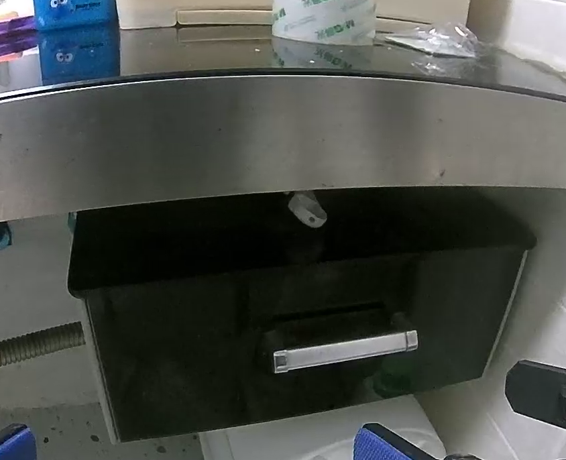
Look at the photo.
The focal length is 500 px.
| distance camera to the silver bar handle near [345, 351] | 48 centimeters |
| d(the glossy black countertop near [332, 59], the silver bar handle near [345, 351]) | 29 centimeters |
| measured depth of pixel [27, 65] | 30 centimeters |
| depth to the black glossy drawer near [298, 340] | 49 centimeters |
| camera-to-glossy black countertop near [332, 59] distance | 33 centimeters |
| line length pixel [362, 28] to pixel [345, 32] | 2 centimeters |
